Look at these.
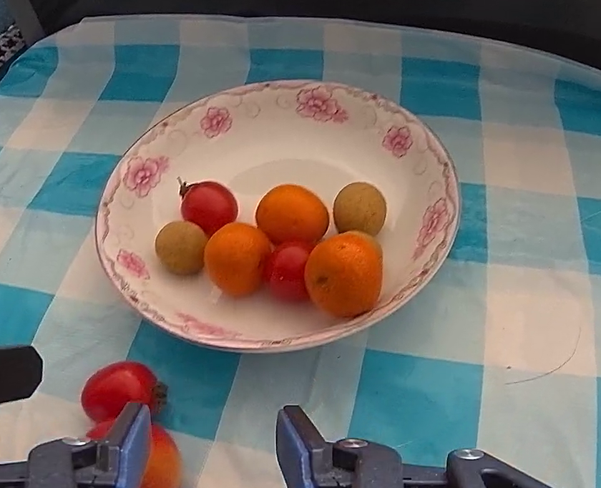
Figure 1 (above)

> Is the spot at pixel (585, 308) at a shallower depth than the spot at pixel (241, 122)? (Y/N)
Y
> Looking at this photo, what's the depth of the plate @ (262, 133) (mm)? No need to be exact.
317 millimeters
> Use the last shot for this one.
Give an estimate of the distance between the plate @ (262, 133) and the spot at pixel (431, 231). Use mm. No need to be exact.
125 millimeters
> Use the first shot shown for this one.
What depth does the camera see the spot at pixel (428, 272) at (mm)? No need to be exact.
218 millimeters
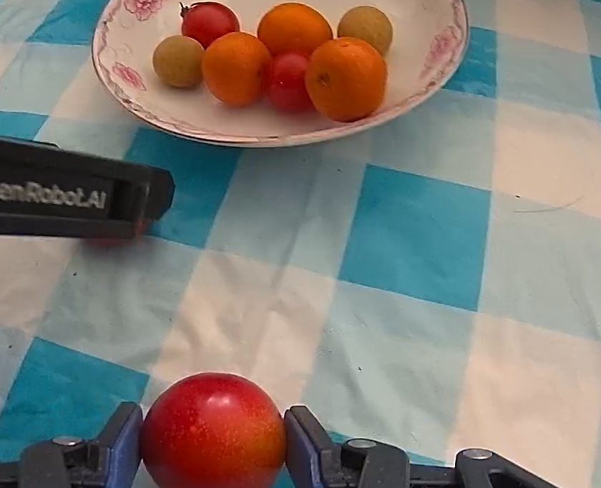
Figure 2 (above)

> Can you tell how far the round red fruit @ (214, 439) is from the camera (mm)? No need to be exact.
115 millimeters
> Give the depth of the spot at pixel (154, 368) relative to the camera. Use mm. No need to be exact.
188 millimeters
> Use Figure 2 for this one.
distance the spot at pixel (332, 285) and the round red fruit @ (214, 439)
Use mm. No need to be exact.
97 millimeters
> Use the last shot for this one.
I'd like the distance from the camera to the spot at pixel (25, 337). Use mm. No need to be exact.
196 millimeters
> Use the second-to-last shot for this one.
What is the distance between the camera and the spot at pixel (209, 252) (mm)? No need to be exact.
238 millimeters
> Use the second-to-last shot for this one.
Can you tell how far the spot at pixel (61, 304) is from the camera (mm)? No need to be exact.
264 millimeters
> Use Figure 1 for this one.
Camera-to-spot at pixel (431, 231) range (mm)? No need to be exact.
246 millimeters
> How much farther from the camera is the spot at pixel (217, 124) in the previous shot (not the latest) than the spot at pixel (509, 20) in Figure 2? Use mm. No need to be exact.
43 millimeters
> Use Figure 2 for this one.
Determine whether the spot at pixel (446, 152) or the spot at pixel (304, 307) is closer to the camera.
the spot at pixel (304, 307)
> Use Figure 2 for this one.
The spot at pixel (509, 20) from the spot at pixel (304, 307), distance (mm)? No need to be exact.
209 millimeters
